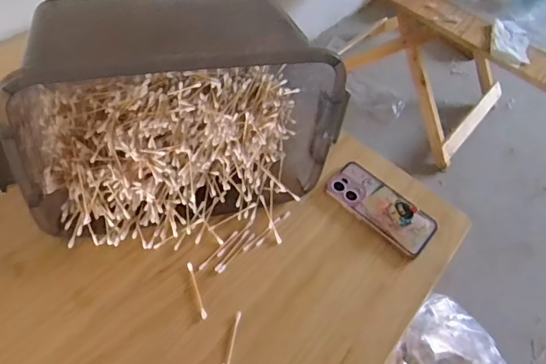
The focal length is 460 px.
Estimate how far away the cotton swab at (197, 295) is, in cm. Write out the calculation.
Endpoints: (187, 262), (204, 320)
Real size: about 7.3 cm
Apparent size = sqrt((204 - 187)^2 + (320 - 262)^2) = 60 px
Distance from the camera = focal length * real size / apparent size = 460 * 7.3 / 60 = 56.0 cm
